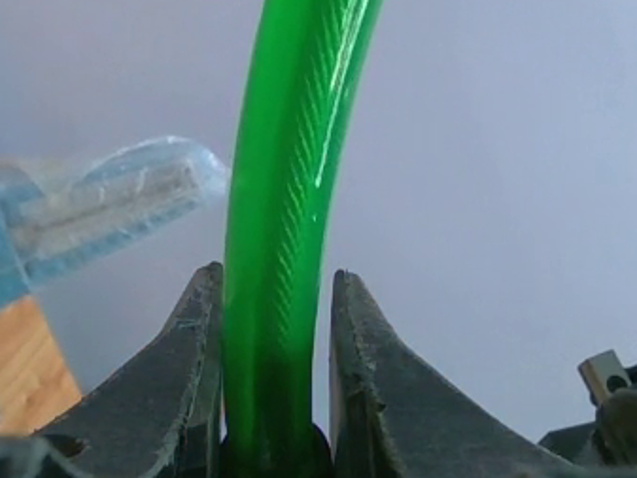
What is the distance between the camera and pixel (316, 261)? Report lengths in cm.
9.9 cm
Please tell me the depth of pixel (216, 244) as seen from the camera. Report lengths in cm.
75.5 cm
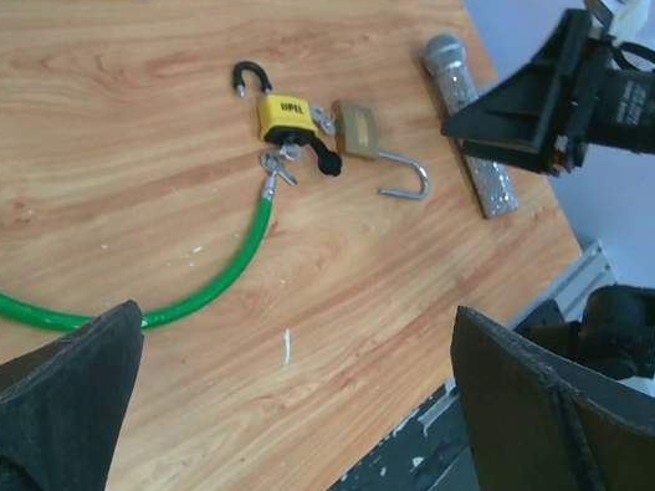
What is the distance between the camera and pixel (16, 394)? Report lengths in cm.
8.1 cm
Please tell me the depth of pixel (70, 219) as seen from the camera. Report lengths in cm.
34.9 cm
